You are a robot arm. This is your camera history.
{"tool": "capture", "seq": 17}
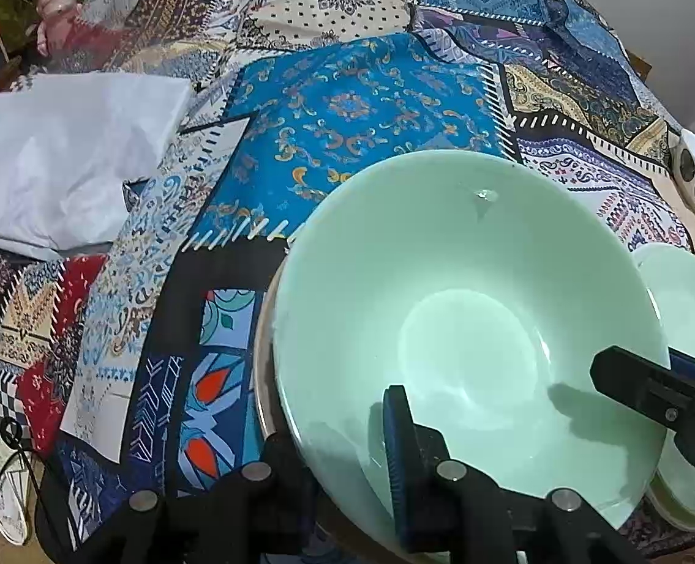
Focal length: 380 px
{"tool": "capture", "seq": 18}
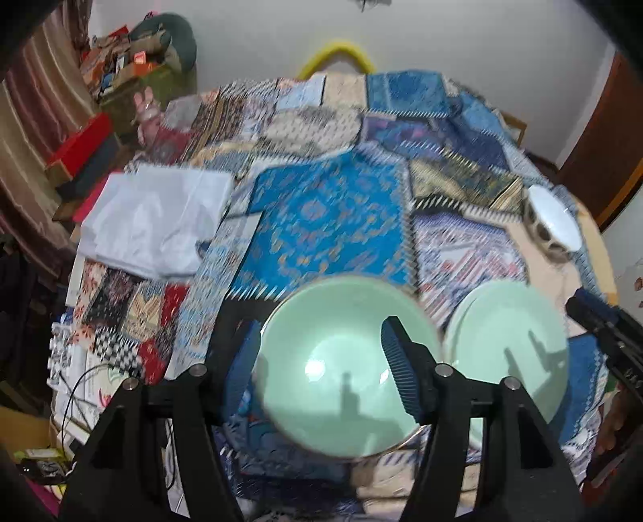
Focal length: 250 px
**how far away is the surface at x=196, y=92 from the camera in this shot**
Around 125.2 cm

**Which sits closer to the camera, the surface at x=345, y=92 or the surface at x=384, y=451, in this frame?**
The surface at x=384, y=451

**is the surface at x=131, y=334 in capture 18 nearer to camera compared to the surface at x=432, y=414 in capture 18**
No

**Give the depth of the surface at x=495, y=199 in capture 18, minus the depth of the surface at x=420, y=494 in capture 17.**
26.5 cm

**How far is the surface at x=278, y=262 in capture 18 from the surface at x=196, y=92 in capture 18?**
Around 172.5 cm

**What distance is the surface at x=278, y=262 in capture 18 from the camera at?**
Around 27.0 cm

